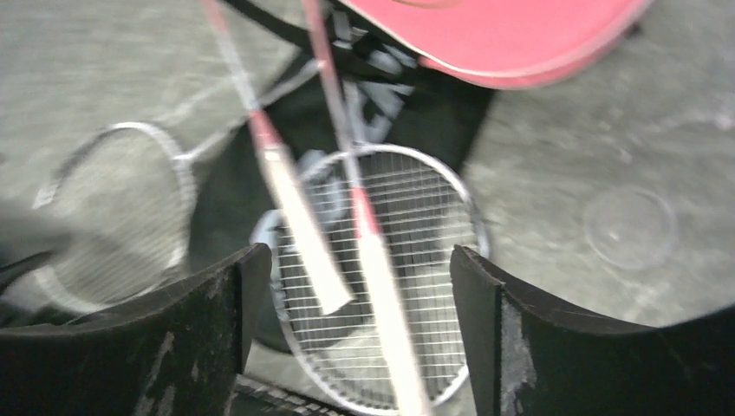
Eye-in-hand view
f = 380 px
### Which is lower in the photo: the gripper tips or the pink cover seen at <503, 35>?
the gripper tips

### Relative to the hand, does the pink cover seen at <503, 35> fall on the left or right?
right

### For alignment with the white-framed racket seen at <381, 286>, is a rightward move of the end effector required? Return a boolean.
true

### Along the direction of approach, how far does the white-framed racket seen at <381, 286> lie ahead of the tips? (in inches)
2.8 in

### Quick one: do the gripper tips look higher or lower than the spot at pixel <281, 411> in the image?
higher

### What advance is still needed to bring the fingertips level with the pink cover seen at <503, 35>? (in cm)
20.5 cm

